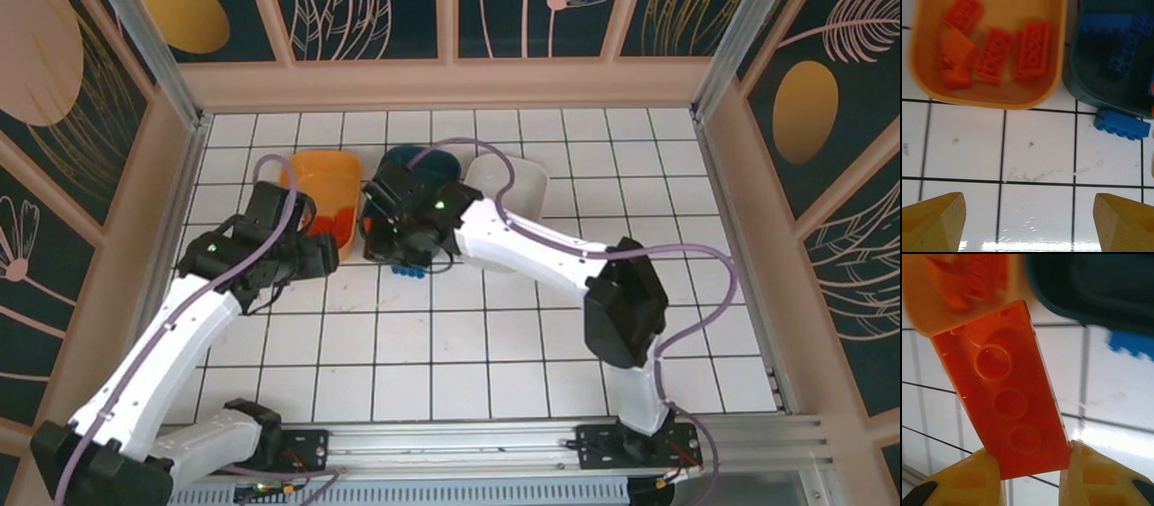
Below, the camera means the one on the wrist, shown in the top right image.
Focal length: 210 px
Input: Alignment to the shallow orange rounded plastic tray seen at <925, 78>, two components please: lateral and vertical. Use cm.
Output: Left by 11.3 centimeters, then up by 1.9 centimeters
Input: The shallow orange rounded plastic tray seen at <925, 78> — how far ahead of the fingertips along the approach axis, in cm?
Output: About 15.6 centimeters
